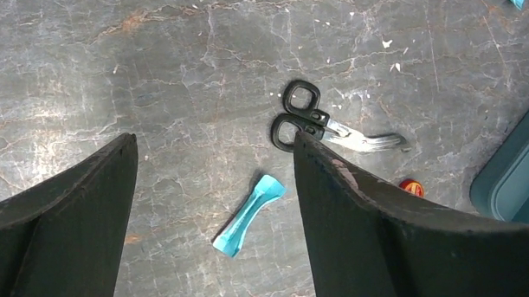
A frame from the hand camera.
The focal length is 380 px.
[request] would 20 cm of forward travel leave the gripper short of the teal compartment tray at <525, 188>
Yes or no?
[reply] no
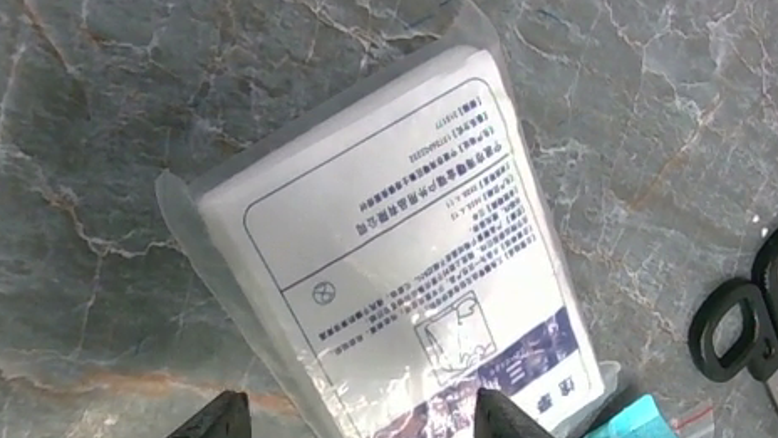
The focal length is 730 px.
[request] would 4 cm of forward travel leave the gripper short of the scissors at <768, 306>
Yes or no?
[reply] yes
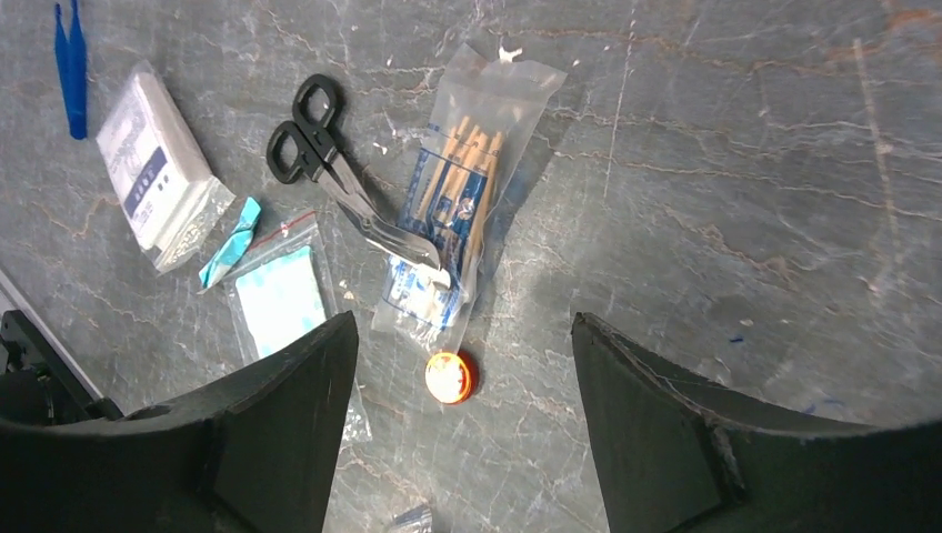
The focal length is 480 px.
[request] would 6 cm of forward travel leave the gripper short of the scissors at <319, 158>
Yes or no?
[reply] yes
